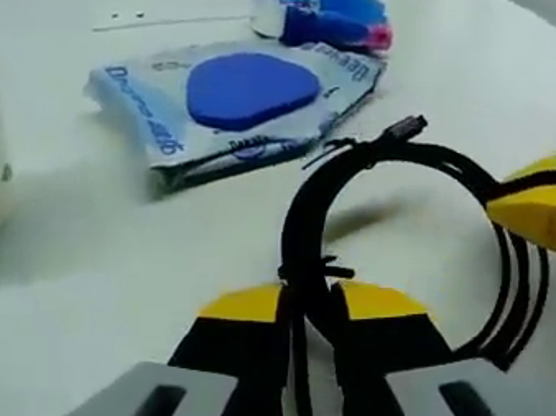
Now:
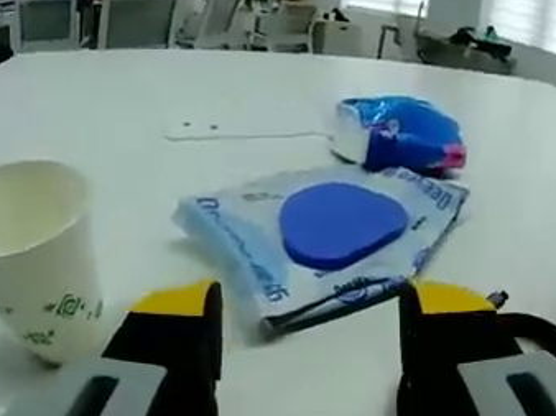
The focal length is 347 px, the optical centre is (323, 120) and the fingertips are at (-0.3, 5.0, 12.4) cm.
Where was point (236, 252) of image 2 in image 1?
[135, 111]
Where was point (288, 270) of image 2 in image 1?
[187, 129]
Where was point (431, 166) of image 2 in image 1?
[353, 44]
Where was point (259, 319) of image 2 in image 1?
[148, 169]
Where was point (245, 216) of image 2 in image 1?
[153, 82]
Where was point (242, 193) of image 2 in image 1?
[152, 62]
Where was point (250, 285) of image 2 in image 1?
[144, 138]
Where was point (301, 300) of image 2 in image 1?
[195, 153]
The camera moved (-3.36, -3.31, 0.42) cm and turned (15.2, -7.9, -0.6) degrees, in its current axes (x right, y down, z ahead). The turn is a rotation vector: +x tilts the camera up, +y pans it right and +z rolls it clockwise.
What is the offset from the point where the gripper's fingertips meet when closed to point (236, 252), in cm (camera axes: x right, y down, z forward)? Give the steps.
Match in image 1: (135, 111)
Lens distortion: too large to triangulate
Depth ≈ 18.7 cm
Right of the camera ≈ -5.1 cm
Down from the camera ≈ 7.7 cm
Offset = (right, down, depth) − fingertips = (-5.1, 7.7, 18.7) − (-0.3, 5.0, 12.4) = (-4.8, 2.7, 6.3) cm
Would closing now pinch that exact spot? no
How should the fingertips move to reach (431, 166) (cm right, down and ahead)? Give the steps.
Match in image 1: (353, 44)
Lens distortion: too large to triangulate
Depth ≈ 36.3 cm
Right of the camera ≈ 11.8 cm
Down from the camera ≈ 5.1 cm
Offset = (right, down, depth) − fingertips = (11.8, 5.1, 36.3) − (-0.3, 5.0, 12.4) = (12.1, 0.1, 23.9) cm
Would closing now pinch that exact spot? no
